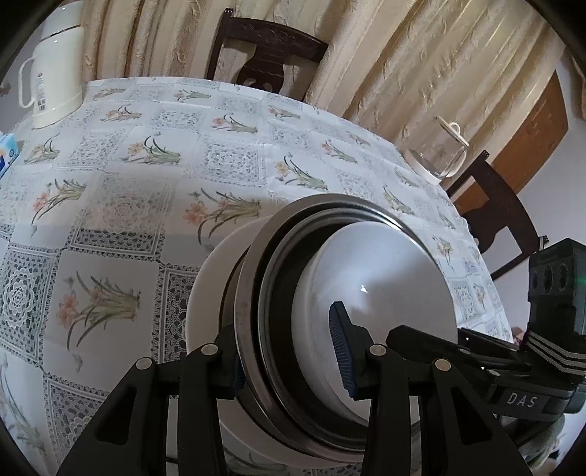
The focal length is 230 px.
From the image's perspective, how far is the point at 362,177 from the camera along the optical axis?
14.85 inches

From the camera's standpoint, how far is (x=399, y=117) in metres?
0.755

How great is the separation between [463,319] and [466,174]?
0.614 metres

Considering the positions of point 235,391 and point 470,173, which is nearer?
point 235,391

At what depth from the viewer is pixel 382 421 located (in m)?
0.045

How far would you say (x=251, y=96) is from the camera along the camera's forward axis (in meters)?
0.414

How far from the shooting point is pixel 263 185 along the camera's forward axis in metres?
0.257

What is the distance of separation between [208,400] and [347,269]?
0.109 meters

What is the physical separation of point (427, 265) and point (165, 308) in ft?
0.623

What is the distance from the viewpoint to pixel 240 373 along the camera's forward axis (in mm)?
73

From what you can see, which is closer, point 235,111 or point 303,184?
point 303,184

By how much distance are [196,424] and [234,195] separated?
21.8cm

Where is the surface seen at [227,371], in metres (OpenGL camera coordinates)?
(-0.024, -0.045, -0.070)

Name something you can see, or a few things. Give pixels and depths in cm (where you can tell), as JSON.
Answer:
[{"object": "desk", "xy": [110, 205], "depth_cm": 16.2}, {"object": "thermos", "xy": [55, 70]}, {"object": "white bowl", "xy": [381, 278], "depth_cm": 14.6}, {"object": "steel bowl", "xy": [249, 293], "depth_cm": 9.1}, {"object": "white plate", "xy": [205, 293], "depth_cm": 12.6}, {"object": "glass kettle", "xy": [440, 154]}]

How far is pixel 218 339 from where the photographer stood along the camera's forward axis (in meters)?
0.084

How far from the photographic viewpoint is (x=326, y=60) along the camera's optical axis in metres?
0.509

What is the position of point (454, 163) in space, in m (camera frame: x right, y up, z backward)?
(0.524, 0.274, -0.560)

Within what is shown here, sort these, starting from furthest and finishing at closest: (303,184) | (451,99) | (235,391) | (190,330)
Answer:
(451,99), (303,184), (190,330), (235,391)
